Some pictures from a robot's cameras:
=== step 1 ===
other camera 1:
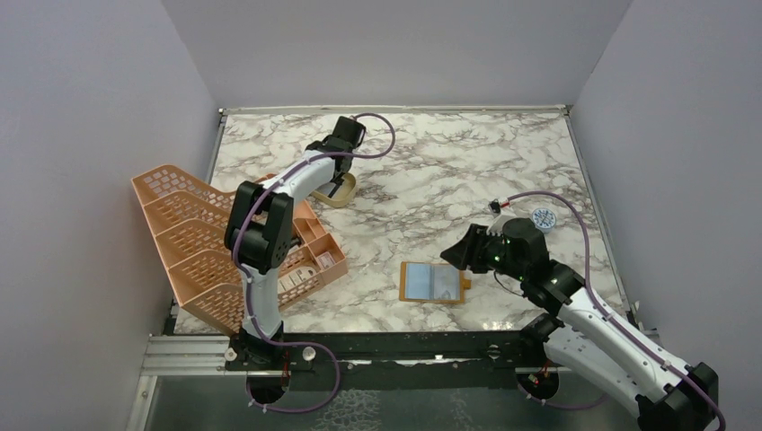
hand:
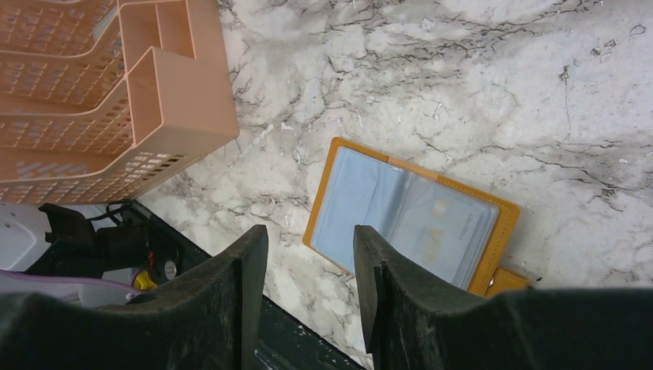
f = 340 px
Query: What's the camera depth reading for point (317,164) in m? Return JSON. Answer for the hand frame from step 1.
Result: {"estimate_m": 0.315}
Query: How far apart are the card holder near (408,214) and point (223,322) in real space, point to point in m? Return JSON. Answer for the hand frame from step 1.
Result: {"estimate_m": 0.186}
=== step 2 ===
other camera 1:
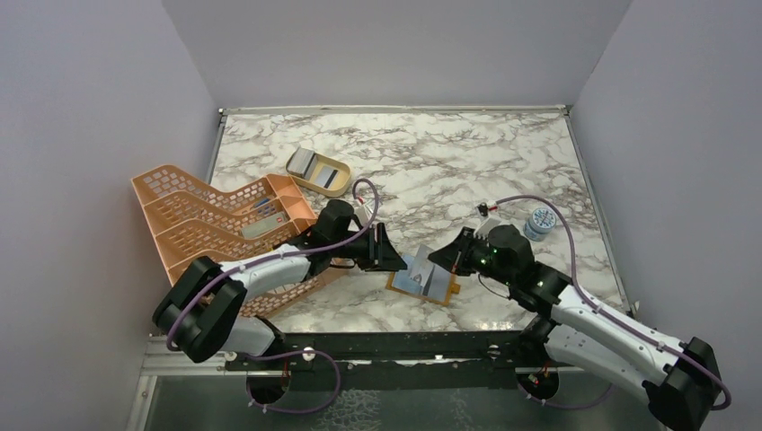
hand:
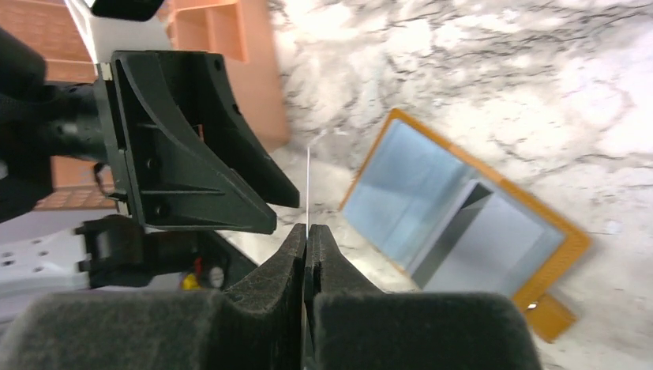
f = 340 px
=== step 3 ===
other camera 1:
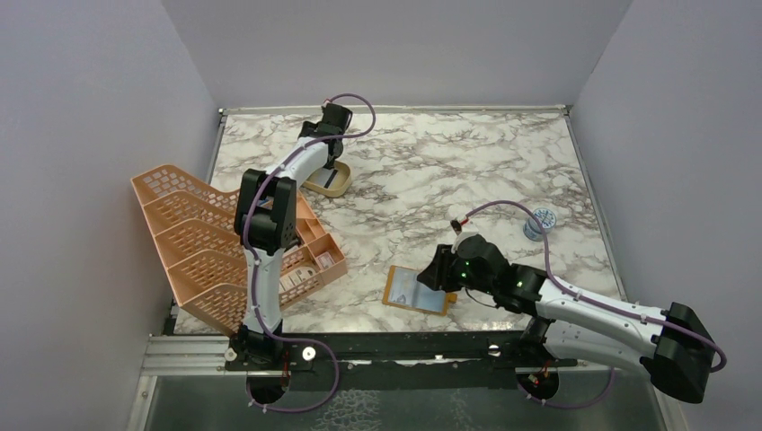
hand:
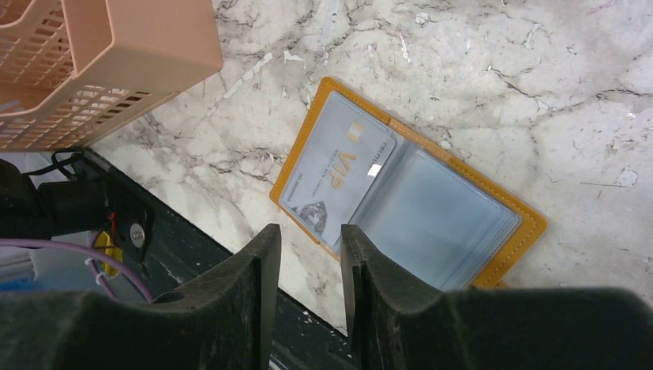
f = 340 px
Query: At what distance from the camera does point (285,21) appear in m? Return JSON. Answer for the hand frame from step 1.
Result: {"estimate_m": 0.343}
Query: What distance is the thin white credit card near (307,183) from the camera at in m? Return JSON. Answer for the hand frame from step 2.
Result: {"estimate_m": 0.348}
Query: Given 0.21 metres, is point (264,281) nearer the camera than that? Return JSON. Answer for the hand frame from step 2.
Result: {"estimate": true}
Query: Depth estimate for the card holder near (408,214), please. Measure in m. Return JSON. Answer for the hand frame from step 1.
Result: {"estimate_m": 0.248}
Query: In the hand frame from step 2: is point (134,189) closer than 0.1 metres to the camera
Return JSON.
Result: {"estimate": false}
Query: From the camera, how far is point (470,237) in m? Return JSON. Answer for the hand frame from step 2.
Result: {"estimate_m": 0.219}
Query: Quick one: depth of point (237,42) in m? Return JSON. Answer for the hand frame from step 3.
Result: {"estimate_m": 0.280}
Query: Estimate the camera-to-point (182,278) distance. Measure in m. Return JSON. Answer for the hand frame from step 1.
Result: {"estimate_m": 0.088}
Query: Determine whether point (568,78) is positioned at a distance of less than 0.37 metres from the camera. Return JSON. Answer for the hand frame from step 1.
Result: {"estimate": true}
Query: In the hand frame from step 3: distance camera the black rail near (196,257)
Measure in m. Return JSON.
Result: {"estimate_m": 0.343}
